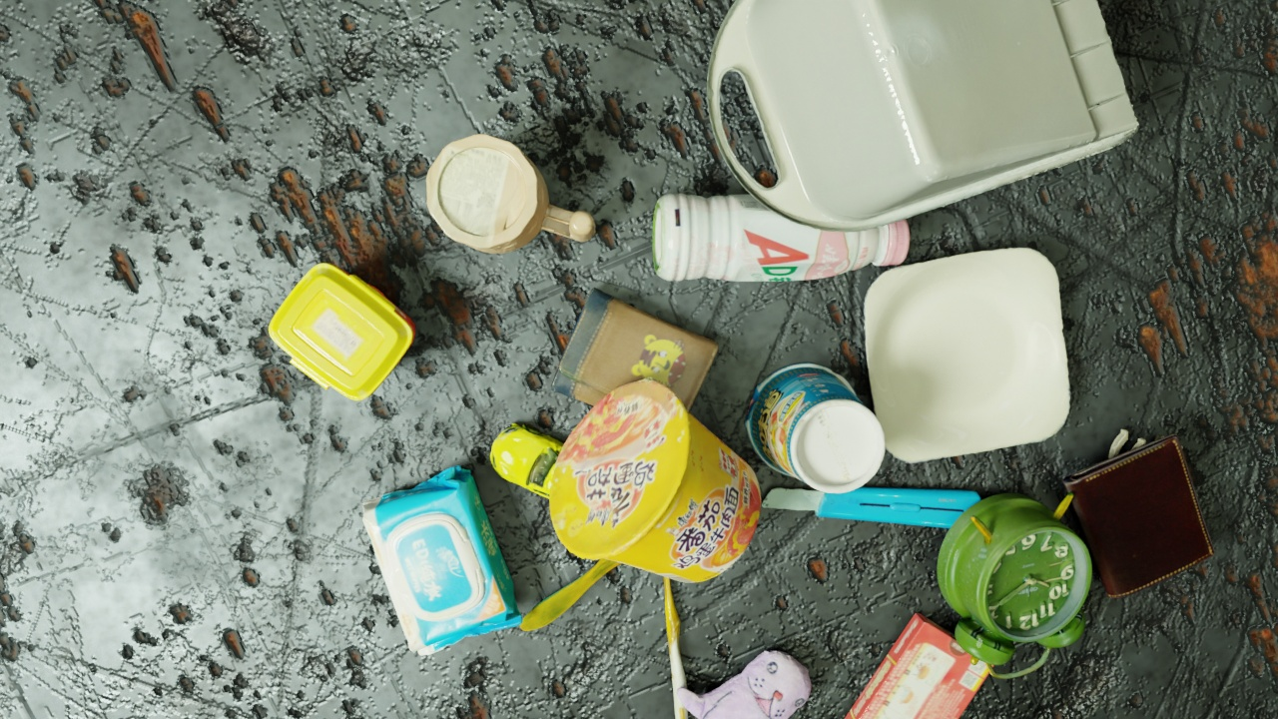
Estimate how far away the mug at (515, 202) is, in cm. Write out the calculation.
Edges: (431, 216), (593, 217)
Physical span parallel to the image plane ~ 12.1 cm
Span in the image = sqrt((593 - 431)**2 + (217 - 216)**2) = 162 px
Focal length ~ 920 px
Depth = focal length * physical span / span in the image = 920 * 12.1 / 162 = 68.7 cm
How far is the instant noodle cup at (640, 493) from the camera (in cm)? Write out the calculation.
Edges: (576, 425), (727, 570)
Physical span parallel to the image plane ~ 15.9 cm
Span in the image = sqrt((727 - 576)**2 + (570 - 425)**2) = 209 px
Depth = focal length * physical span / span in the image = 920 * 15.9 / 209 = 70.0 cm
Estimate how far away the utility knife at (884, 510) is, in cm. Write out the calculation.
Edges: (763, 501), (969, 508)
Physical span parallel to the image plane ~ 17.3 cm
Span in the image = sqrt((969 - 763)**2 + (508 - 501)**2) = 206 px
Depth = focal length * physical span / span in the image = 920 * 17.3 / 206 = 77.3 cm
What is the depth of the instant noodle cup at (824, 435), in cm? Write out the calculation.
Edges: (746, 429), (882, 430)
Physical span parallel to the image plane ~ 10.6 cm
Span in the image = sqrt((882 - 746)**2 + (430 - 429)**2) = 136 px
Depth = focal length * physical span / span in the image = 920 * 10.6 / 136 = 71.7 cm
